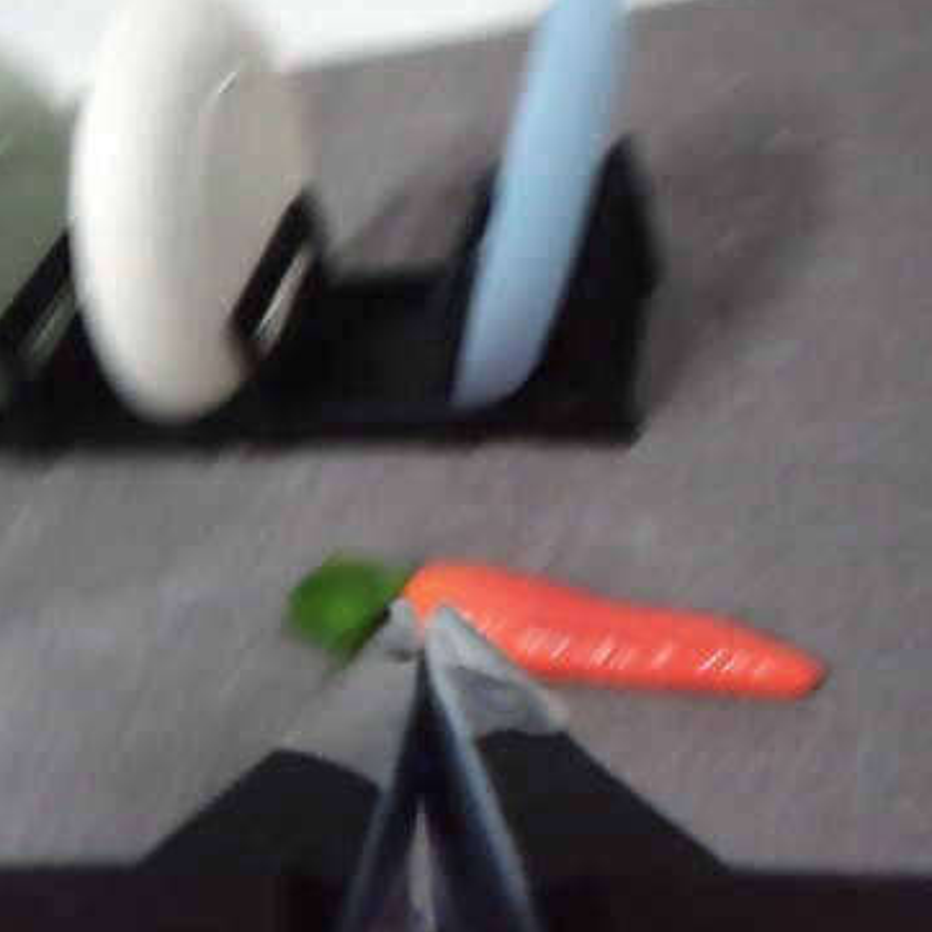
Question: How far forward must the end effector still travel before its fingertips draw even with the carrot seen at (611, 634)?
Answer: 217 mm.

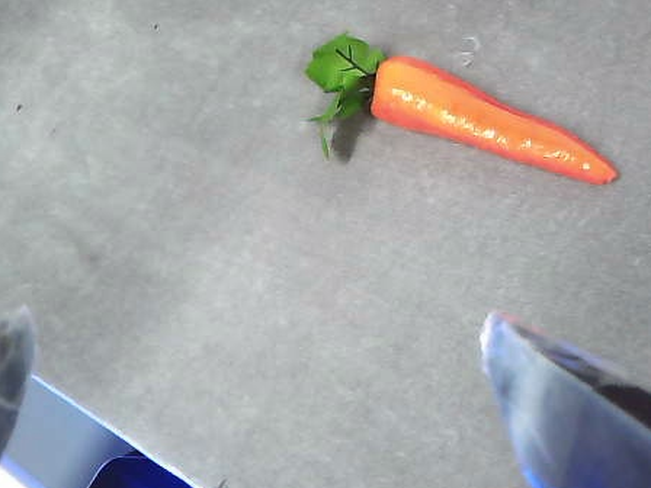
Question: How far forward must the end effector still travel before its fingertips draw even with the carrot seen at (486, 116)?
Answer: 241 mm.

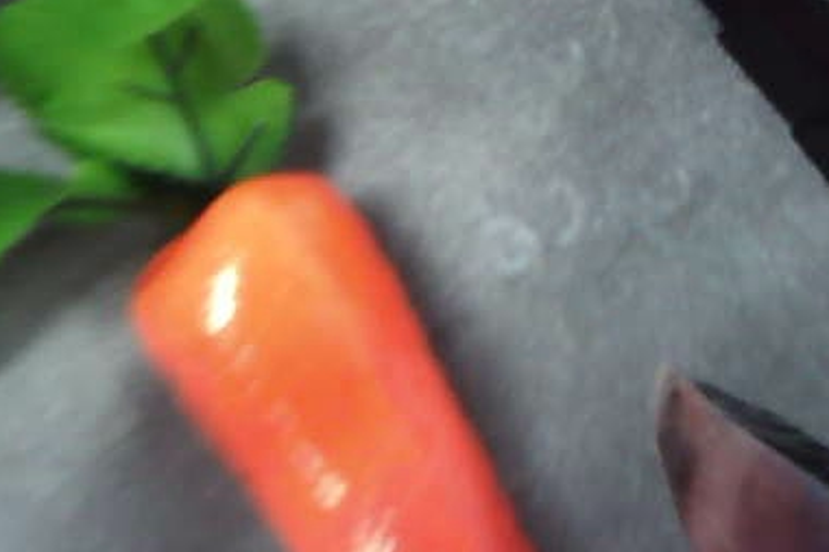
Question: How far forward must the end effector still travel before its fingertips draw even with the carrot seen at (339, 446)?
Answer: 6 mm.

